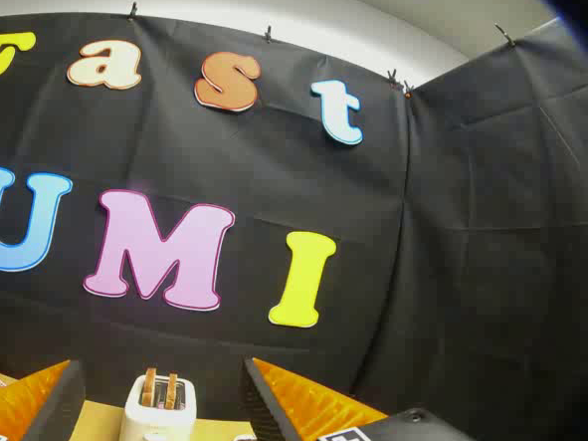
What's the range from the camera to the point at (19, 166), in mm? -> 626 mm.
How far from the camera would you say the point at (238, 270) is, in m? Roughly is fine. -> 0.80 m.
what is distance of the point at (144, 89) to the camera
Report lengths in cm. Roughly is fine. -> 79 cm.
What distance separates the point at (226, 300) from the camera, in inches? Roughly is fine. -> 30 in.
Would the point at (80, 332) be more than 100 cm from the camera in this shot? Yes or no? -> No.
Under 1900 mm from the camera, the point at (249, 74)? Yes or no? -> Yes.
